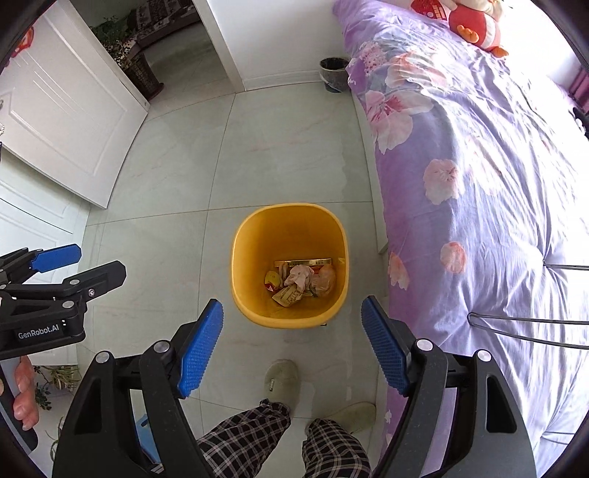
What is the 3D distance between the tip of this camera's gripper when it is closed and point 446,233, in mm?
247

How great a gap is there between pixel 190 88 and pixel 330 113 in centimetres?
107.5

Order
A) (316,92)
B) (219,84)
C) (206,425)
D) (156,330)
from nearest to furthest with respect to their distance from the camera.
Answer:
(206,425) < (156,330) < (316,92) < (219,84)

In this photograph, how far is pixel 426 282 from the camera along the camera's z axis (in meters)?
0.270

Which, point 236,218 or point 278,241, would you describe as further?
point 236,218

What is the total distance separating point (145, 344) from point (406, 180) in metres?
1.082

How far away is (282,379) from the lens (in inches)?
24.32

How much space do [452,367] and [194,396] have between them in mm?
941

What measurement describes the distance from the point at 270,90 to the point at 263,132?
35.2 centimetres

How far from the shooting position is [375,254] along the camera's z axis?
0.735 m

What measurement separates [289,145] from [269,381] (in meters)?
0.915

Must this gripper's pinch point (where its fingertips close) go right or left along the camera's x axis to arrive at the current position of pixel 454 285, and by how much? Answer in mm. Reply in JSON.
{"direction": "right", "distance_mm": 210}

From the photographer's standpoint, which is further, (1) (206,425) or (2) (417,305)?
(1) (206,425)

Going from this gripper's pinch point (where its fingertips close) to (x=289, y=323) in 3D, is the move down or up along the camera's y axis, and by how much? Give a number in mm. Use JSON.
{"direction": "down", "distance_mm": 97}

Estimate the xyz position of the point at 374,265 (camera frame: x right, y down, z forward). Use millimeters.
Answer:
(269, 76, 725)

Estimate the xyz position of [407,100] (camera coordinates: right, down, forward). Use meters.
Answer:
(0.223, -0.281, 0.340)

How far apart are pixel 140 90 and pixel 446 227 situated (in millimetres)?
2098

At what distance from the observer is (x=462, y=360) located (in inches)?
2.63

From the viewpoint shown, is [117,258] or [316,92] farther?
[316,92]

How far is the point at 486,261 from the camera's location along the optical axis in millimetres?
233

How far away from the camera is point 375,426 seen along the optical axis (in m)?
0.537

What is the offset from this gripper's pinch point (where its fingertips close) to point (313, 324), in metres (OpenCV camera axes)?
(0.029, 0.097, 0.222)

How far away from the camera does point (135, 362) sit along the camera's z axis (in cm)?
6.5

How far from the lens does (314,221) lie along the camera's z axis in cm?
46.0

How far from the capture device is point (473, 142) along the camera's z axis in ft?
0.913

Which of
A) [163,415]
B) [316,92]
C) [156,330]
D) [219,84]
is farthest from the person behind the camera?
[219,84]

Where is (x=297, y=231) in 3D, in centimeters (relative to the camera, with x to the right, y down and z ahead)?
(0.8, -2.5, 52.0)
